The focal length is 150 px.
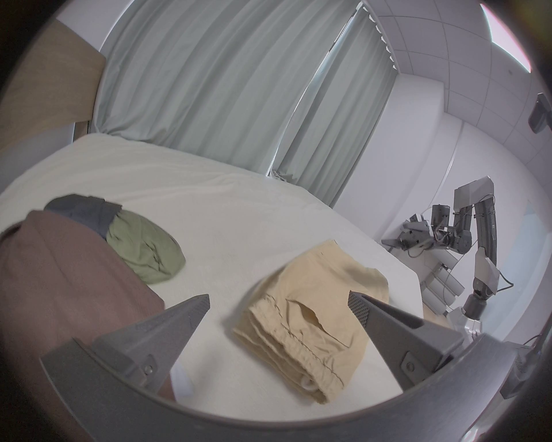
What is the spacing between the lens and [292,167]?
4.847ft

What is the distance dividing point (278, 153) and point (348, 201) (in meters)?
1.359

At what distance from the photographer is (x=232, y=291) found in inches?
8.48

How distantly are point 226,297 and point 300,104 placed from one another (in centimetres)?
146.3

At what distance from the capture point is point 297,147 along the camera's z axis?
1351 millimetres

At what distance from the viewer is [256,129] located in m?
1.069

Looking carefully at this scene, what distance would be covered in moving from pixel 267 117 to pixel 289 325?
4.294 ft

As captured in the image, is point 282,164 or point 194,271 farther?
point 282,164

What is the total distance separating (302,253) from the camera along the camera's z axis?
398 millimetres

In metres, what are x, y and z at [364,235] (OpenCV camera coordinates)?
(0.704, 0.112, 1.070)

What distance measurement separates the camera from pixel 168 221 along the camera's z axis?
0.879 ft

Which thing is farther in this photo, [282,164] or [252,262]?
[282,164]

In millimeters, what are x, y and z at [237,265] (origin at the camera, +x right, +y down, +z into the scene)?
(-72, 83, 267)

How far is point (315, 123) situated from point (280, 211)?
1148mm

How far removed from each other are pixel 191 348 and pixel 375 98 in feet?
8.627

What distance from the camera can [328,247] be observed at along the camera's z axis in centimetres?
48.1

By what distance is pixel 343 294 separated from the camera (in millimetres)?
299

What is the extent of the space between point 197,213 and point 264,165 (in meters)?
1.094

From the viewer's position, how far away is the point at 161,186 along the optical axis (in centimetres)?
35.8

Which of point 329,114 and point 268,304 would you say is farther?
point 329,114

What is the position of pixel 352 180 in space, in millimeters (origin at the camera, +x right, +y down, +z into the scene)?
(1129, -608, 2018)

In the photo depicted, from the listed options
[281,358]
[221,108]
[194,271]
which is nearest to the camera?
[281,358]

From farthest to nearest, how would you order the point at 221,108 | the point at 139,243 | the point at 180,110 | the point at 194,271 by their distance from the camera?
the point at 221,108
the point at 180,110
the point at 194,271
the point at 139,243
